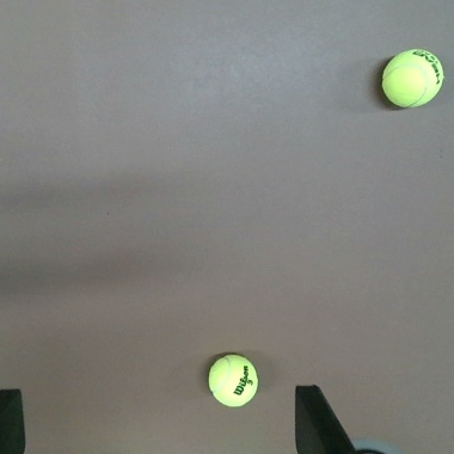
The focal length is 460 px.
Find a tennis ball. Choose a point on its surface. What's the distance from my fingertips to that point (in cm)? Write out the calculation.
Where the fingertips would meet: pixel (160, 393), depth ~ 16.4 cm
Tennis ball: pixel (411, 79), depth ~ 52.2 cm
Forward = object depth - fingertip depth = 52.2 - 16.4 = 35.8 cm
Right of the fingertips ~ 26.2 cm
Down from the fingertips ~ -22.6 cm
Straight-line distance = sqrt(forward**2 + right**2 + down**2) = sqrt(35.8**2 + 26.2**2 + (-22.6)**2) = 49.8 cm
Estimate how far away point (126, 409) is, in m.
0.682
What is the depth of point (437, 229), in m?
0.621
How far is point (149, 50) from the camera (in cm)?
56.2
